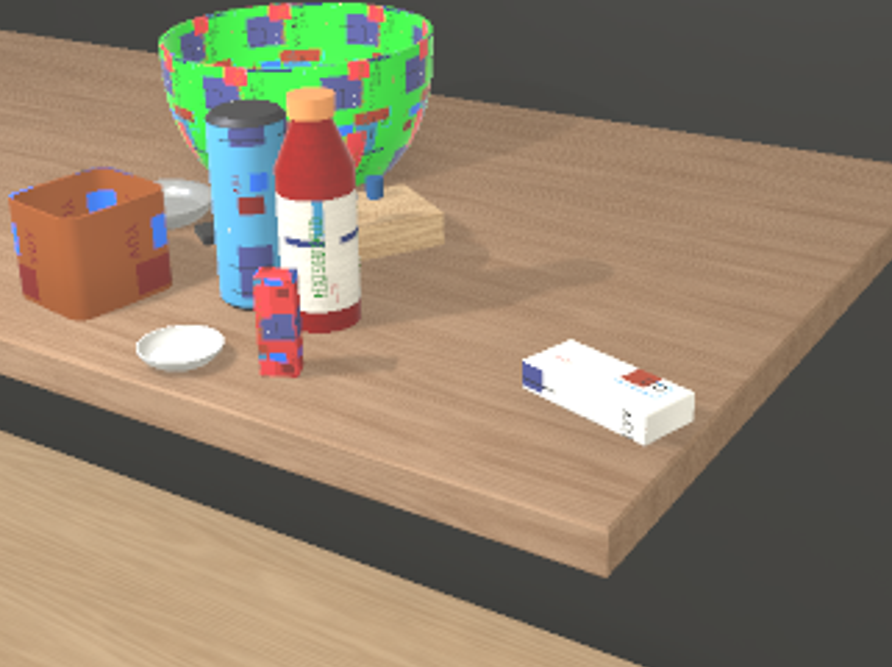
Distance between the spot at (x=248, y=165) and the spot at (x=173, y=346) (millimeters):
125
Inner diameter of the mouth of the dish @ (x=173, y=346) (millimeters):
53
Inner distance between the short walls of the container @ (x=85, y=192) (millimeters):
81
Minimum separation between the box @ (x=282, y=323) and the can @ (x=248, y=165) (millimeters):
77
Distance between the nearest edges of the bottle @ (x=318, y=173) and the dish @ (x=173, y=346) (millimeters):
51
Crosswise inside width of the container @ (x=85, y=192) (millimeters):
73
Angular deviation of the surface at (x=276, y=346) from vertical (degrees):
0
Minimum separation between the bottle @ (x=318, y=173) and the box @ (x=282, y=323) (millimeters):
47
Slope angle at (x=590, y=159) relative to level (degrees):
0
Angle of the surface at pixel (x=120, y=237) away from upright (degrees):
0
